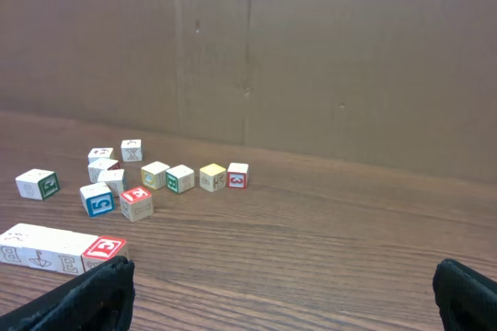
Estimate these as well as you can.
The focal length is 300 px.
### how far forward along the tool axis is the yellow-faced cube located at (213,173) relative to the finger tips
Measure in inches.
13.3 inches

### Can you confirm the red-faced cube located at (237,169) lies to the right of the end effector? Write 1 for yes and 0 for no.
0

### How far forward must the end effector still travel before its fingertips draw even with the animal cube located at (154,170) (inches)?
13.0 inches

### Which side would I find the yellow-faced cube located at (213,173) on relative to my fingers, left or right?
left

### Test item: indicate whether the animal cube located at (154,170) is located left or right of the gripper.
left

